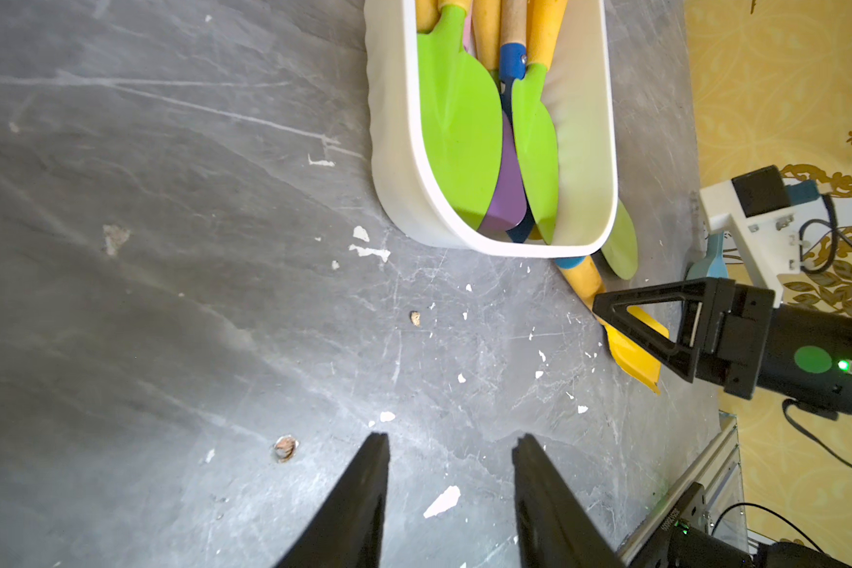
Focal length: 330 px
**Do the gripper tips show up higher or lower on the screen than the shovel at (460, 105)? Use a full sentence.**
In the picture, the gripper tips appear lower than the shovel at (460, 105).

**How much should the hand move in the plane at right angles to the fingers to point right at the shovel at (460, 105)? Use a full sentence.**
Lining up the fingers on the shovel at (460, 105) means moving them 1.0 centimeters to the right and 8.2 centimeters up.

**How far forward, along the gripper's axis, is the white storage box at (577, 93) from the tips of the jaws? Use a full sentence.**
The approach depth from the fingertips to the white storage box is about 20.4 centimeters.

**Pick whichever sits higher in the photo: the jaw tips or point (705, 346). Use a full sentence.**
Point (705, 346) is higher in the photo.

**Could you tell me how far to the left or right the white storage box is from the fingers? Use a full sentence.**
Centering the tool tip on the white storage box calls for a sideways translation of 9.8 centimeters to the right.

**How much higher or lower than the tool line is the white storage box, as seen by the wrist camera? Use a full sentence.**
In the gripper frame, the vertical correction needed to align with the white storage box is 8.8 centimeters up.

